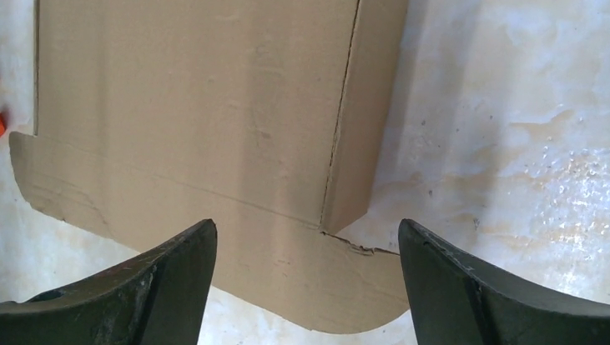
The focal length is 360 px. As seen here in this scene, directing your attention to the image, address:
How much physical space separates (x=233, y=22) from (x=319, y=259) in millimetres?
130

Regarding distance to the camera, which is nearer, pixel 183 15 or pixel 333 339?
pixel 183 15

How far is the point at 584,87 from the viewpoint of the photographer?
17.1cm

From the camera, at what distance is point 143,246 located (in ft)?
0.804

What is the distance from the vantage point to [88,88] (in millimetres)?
252

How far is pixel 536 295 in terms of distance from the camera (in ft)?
0.239

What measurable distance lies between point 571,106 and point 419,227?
114 mm

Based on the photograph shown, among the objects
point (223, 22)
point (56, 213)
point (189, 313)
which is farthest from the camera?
point (56, 213)

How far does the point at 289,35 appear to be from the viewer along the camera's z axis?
0.572 ft

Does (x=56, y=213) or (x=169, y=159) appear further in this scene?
(x=56, y=213)

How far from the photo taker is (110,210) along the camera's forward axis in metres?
0.257

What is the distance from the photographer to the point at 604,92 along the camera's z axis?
0.549ft

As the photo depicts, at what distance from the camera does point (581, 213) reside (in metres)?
0.176

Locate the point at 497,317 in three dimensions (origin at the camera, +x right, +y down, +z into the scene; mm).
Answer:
(38, 28, 69)

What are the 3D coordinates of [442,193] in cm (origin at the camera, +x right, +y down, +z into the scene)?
(8.0, 1.2, 20.7)

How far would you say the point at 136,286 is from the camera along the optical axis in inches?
3.25

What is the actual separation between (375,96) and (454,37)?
56 millimetres

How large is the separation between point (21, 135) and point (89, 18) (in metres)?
0.127

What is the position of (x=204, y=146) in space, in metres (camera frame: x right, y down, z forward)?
(-0.057, -0.015, 0.207)

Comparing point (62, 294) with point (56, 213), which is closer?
point (62, 294)

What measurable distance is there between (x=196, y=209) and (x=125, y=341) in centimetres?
14.2

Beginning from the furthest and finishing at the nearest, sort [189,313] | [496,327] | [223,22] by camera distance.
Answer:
[223,22] > [189,313] > [496,327]

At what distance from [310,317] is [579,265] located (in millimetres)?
141
